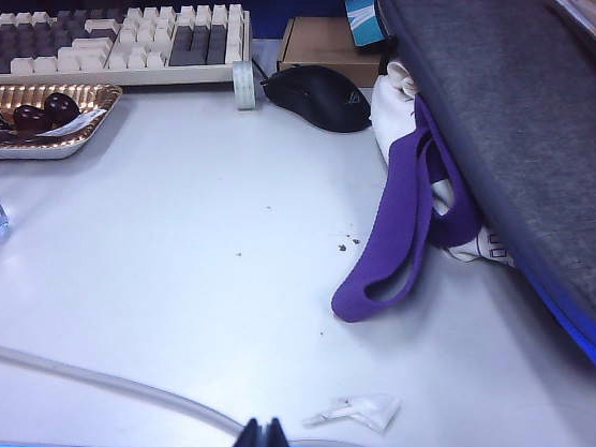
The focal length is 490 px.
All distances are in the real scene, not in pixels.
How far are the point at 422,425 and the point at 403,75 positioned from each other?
27.2 centimetres

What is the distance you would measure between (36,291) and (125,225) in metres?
0.074

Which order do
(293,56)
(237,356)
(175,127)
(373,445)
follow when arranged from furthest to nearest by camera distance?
(293,56), (175,127), (237,356), (373,445)

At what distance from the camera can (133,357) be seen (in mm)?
262

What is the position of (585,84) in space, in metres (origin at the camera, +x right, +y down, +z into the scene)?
(0.199, -0.096, 0.336)

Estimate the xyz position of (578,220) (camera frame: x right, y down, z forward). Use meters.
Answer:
(0.142, -0.002, 0.245)

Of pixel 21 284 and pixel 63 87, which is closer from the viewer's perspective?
pixel 21 284

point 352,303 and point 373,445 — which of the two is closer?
point 373,445

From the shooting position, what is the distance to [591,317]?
20.3 cm

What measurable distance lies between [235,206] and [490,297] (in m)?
0.191

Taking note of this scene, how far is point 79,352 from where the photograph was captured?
26.6cm

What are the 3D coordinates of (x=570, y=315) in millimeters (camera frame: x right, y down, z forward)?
(119, 40, 211)

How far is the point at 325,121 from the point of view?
463mm

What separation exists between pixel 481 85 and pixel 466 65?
0.025 m

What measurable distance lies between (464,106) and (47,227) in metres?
0.299

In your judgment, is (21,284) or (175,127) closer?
(21,284)

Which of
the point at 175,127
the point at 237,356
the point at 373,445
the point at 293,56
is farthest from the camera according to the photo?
the point at 293,56

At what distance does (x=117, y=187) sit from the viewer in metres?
0.395

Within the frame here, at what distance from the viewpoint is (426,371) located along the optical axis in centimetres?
25.0

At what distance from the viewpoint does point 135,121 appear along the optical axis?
0.489 meters

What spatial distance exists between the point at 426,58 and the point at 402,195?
0.381 feet

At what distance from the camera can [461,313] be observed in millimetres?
280

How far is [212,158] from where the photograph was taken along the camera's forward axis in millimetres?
429
